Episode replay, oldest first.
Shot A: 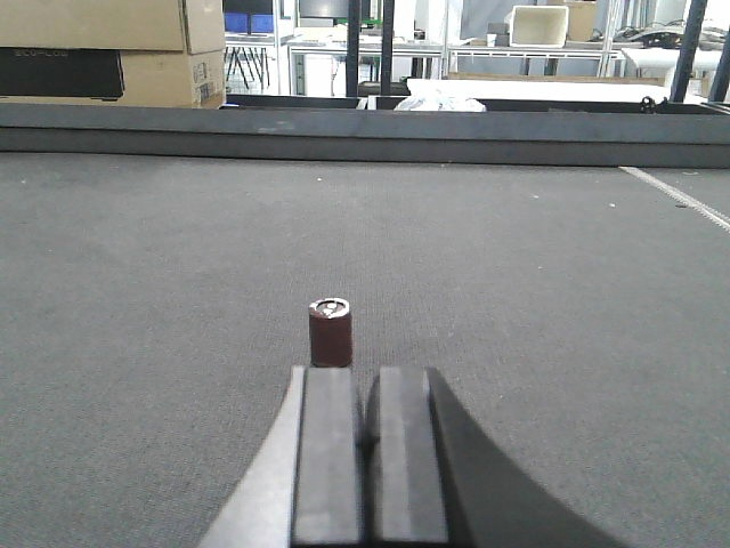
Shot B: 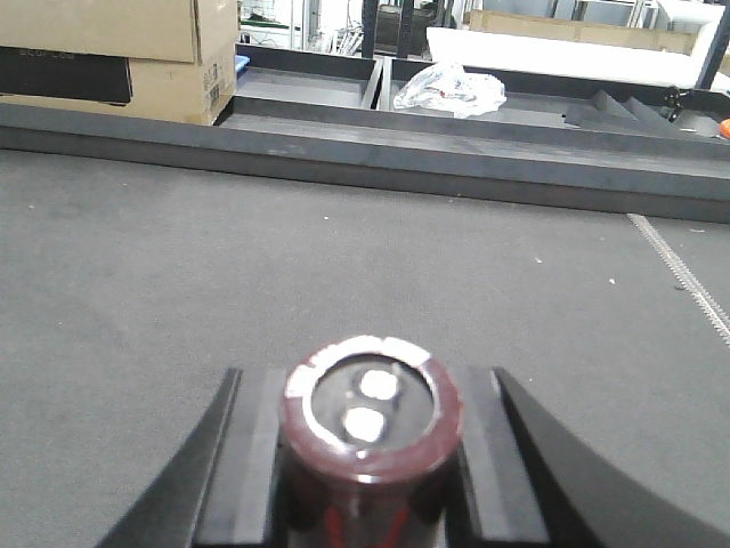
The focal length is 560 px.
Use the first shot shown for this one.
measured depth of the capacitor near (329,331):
37.7 cm.
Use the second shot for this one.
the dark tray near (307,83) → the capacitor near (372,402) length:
168.7 cm.
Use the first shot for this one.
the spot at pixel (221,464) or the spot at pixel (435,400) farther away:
The spot at pixel (221,464).
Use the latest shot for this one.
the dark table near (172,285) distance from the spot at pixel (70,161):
38.7 cm.
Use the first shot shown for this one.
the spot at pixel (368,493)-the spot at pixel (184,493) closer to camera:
The spot at pixel (368,493).
